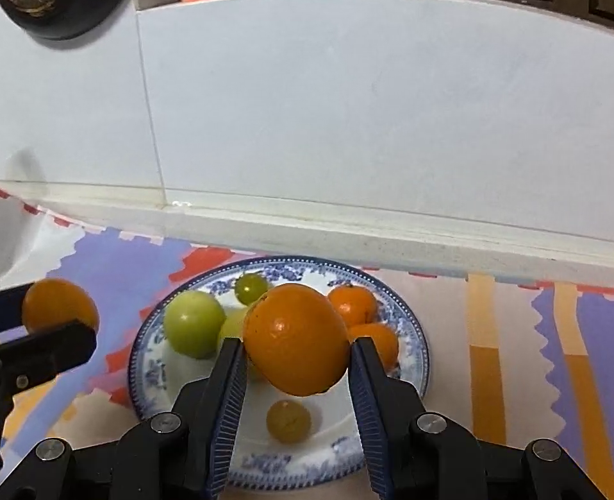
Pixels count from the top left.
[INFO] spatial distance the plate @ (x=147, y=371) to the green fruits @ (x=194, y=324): 0.051 metres
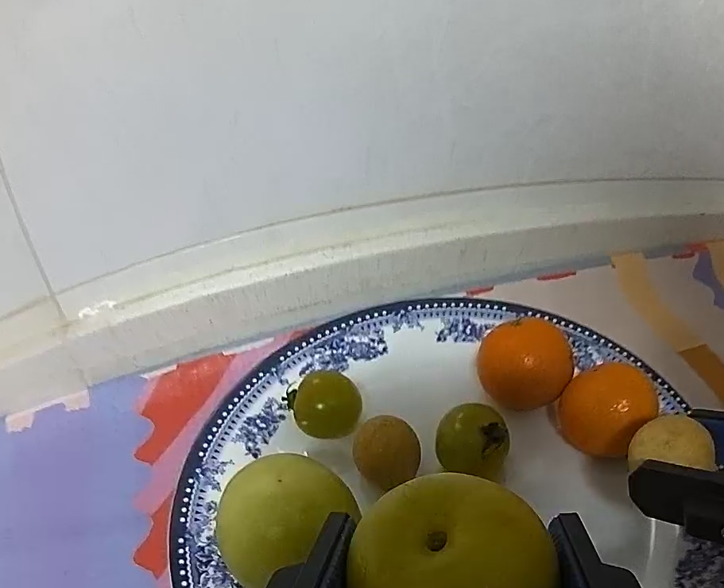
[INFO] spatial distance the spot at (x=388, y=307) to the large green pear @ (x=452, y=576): 0.178 metres
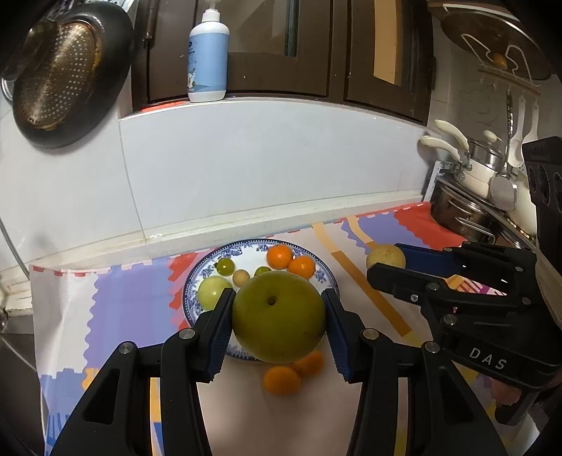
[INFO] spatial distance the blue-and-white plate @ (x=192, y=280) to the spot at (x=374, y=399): 0.294 metres
